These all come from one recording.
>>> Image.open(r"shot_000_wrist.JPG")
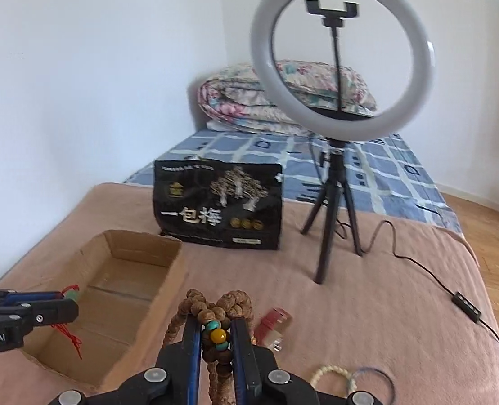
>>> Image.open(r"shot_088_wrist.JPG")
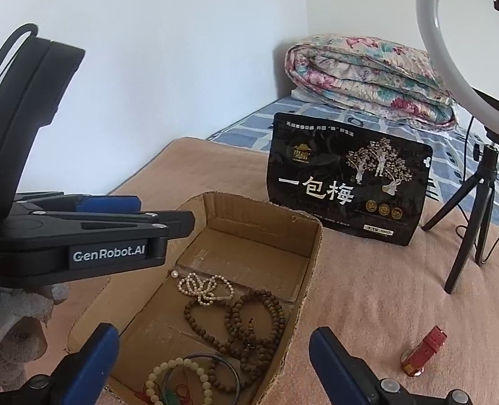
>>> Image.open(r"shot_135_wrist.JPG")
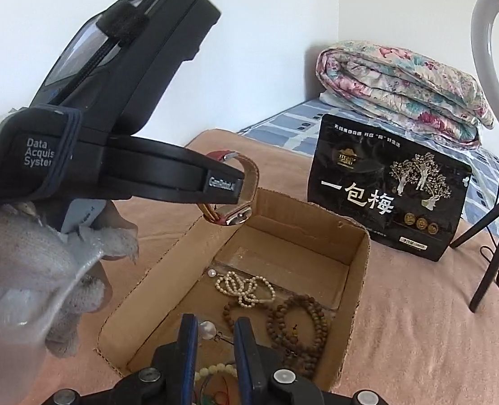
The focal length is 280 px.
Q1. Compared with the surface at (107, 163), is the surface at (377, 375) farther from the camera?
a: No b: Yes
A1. b

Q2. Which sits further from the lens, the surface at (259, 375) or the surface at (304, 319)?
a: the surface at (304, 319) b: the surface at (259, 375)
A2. a

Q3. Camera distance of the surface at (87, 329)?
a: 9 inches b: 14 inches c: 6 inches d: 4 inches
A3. a

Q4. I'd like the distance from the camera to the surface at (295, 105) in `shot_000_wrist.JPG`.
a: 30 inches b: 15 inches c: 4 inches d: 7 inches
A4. b

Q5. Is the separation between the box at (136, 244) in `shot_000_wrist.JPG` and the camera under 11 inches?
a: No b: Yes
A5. a

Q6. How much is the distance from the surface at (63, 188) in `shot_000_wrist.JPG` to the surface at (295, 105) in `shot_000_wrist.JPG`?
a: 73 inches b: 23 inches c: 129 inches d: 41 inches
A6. b

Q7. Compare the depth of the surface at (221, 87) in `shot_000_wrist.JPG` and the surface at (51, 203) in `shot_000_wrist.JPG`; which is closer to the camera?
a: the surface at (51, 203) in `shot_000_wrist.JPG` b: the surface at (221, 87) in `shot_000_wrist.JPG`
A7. a

